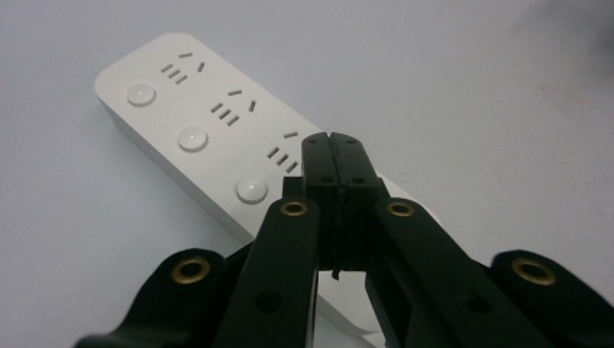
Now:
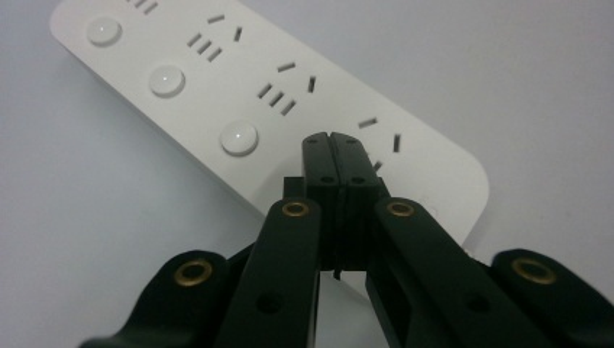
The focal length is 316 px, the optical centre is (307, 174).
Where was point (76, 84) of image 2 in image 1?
[100, 133]
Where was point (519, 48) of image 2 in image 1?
[466, 131]
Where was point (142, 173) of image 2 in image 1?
[156, 213]
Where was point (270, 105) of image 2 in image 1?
[277, 164]
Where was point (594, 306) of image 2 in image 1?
on the gripper
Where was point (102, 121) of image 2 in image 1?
[121, 166]
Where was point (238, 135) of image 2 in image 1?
[251, 186]
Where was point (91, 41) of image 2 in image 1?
[130, 102]
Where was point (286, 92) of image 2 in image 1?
[290, 154]
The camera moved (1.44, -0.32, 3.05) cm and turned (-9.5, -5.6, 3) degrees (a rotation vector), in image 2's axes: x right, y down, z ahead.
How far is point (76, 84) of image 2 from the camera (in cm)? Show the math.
Match in image 1: (100, 133)
Lens distortion: small
Corrected for the turn = (100, 133) rotated by (9.5, 5.6, -3) degrees = (133, 92)
Shift in x = 133 − 76 = 57 px
Pixels from centre = 133 − 307 = -174 px
Depth = (focal length × move right − pixels from centre × move ahead) / shift = (316 × 1.44 − (-174) × 3.05) / 57 = (455.04 − (-530.7)) / 57 = 985.74 / 57 = 17.3 cm
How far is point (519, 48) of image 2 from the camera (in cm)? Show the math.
Match in image 1: (466, 131)
Lens distortion: small
Corrected for the turn = (466, 131) rotated by (9.5, 5.6, -3) degrees = (510, 62)
Shift in y = 62 − 48 = 14 px
Pixels from centre = 62 − 174 = -112 px
Depth = (focal length × move down − pixels from centre × move ahead) / shift = (316 × (-0.32) − (-112) × 3.05) / 14 = (-101.12 − (-341.6)) / 14 = 240.48 / 14 = 17.2 cm
